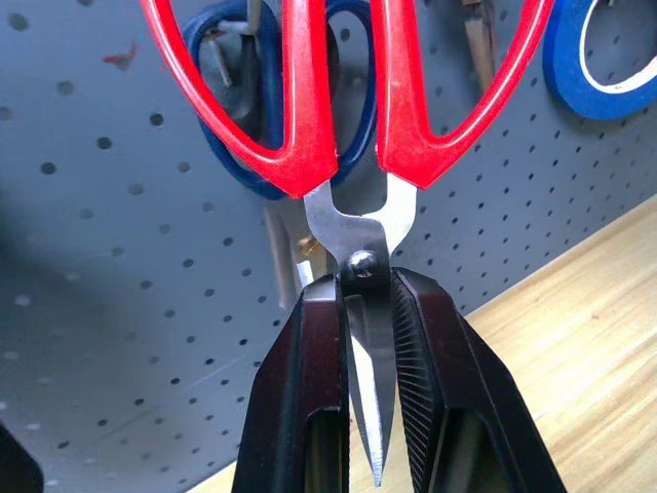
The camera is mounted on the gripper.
What distance separates the spot at pixel <94, 153> from the spot at pixel <149, 227>? (in mm) Digits only.

43

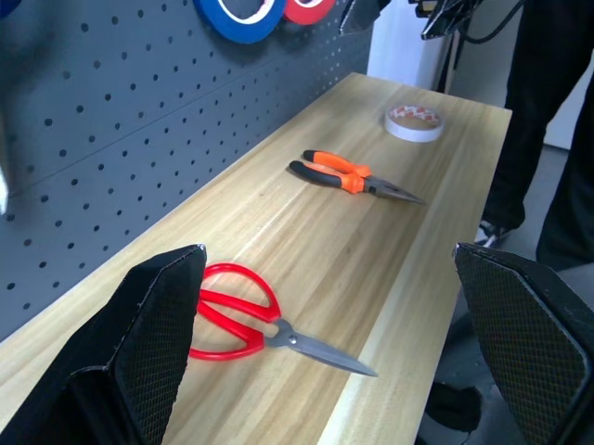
What distance separates the spot at pixel <141, 115> from the spot at pixel <217, 265>? (in mm) Digits only.

147

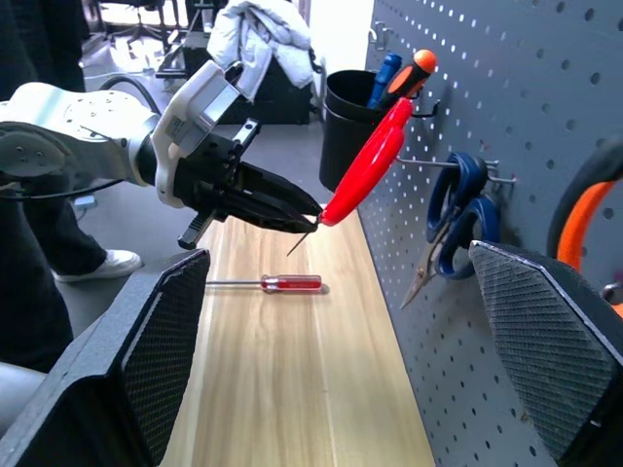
What distance separates the spot at pixel <497, 284> from the spot at pixel <316, 426>? (in mm) Digits only.

353

